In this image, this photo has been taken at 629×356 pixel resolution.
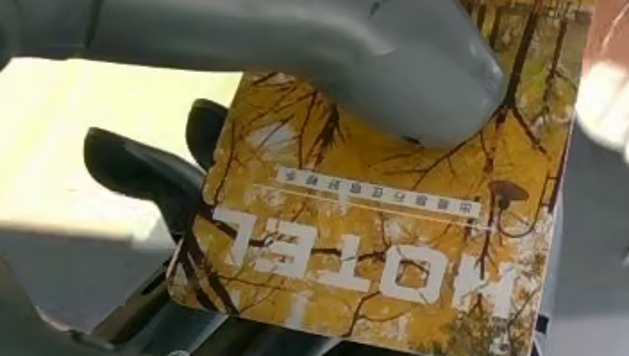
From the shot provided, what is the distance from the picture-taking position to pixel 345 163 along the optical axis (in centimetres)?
12.4

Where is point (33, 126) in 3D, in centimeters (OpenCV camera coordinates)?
(-18.5, -3.4, 57.4)

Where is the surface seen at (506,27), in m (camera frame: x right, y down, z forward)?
(0.031, -0.025, 0.124)

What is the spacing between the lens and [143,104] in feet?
1.971

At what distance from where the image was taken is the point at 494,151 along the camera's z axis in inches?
4.65

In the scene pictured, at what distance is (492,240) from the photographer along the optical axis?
0.375ft

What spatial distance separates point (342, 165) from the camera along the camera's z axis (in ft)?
0.407

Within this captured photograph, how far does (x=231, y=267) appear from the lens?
124 millimetres

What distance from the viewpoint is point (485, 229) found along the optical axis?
0.115 meters

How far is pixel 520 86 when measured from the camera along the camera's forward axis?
12.0cm

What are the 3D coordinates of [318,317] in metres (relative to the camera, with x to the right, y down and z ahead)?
(0.001, 0.021, 0.118)

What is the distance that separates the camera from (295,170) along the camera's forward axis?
0.413 ft
